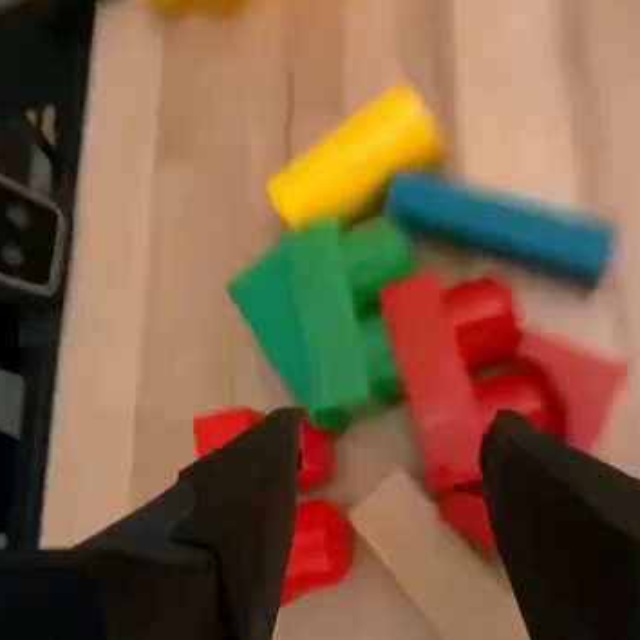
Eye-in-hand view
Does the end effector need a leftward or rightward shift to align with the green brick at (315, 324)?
Left.

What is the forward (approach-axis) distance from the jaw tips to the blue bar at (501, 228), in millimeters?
84 mm.

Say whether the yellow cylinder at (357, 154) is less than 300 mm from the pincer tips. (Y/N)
Y.

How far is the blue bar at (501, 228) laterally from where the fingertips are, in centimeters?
3.8 cm right.

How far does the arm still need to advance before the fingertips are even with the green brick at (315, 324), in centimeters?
7.6 cm.

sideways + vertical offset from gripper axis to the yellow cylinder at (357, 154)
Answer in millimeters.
6 mm left, then 41 mm up.

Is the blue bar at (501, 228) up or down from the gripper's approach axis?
Up.

